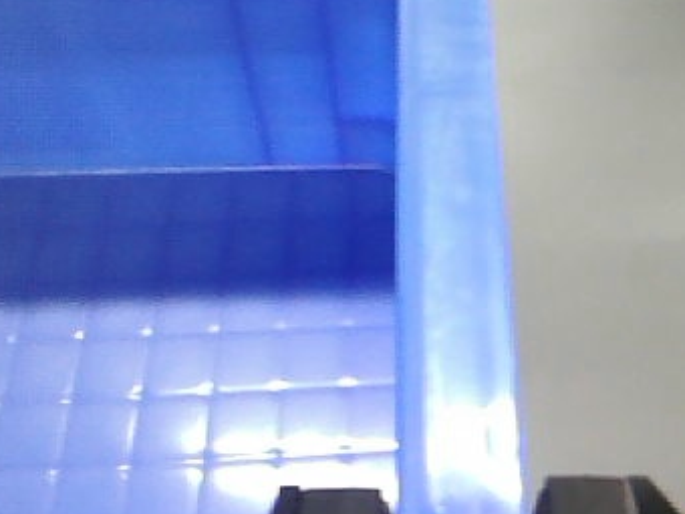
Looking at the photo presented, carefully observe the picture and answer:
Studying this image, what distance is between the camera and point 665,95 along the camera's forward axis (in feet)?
5.52

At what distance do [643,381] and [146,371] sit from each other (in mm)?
1134

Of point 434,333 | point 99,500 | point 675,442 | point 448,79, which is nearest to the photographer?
point 434,333

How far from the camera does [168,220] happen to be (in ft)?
1.09

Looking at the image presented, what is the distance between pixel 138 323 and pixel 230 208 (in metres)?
0.05

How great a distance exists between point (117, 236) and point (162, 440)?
0.243 feet

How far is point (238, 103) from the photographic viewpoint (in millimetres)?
320

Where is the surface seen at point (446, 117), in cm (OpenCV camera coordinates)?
(1.7, -2.2, 16.0)

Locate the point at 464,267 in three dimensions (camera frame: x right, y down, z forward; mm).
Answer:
(16, 1, 131)

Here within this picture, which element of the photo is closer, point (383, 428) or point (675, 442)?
point (383, 428)

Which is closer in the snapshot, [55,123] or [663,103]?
[55,123]

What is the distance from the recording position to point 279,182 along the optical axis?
1.113ft

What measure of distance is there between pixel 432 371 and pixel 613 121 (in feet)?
5.30

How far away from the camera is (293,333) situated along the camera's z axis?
306 millimetres

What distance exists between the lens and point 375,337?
1.051 feet

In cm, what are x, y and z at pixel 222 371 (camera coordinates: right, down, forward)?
(-3.6, 3.5, 30.1)

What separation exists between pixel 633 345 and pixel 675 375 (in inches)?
2.91

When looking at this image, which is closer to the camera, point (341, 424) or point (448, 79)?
point (448, 79)

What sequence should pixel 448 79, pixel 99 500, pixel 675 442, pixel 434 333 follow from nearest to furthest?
1. pixel 434 333
2. pixel 448 79
3. pixel 99 500
4. pixel 675 442

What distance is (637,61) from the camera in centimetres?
174.8

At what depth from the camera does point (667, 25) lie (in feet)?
5.92

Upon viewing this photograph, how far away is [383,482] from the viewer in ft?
1.00

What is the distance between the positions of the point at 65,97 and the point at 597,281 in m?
1.22
